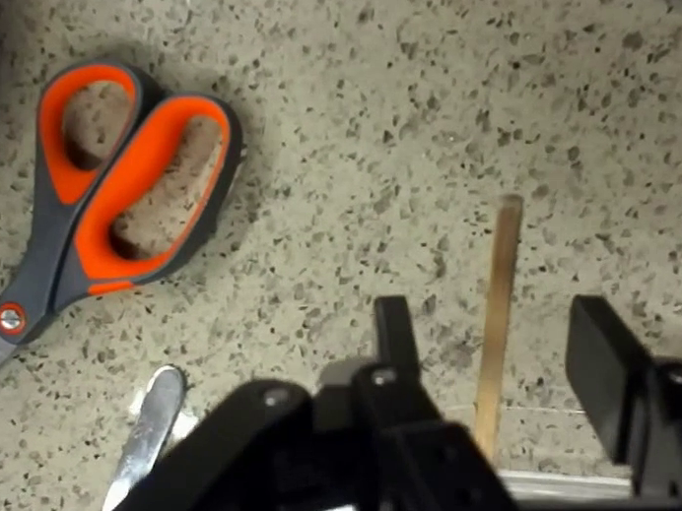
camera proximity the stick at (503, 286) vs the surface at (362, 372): The surface at (362, 372).
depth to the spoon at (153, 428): 11 in.
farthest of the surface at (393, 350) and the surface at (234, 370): The surface at (234, 370).
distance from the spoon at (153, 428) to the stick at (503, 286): 5 in.
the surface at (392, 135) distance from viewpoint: 10 in.
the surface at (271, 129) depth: 10 in.
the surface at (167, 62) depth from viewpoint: 10 in.
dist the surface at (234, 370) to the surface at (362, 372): 6 in.
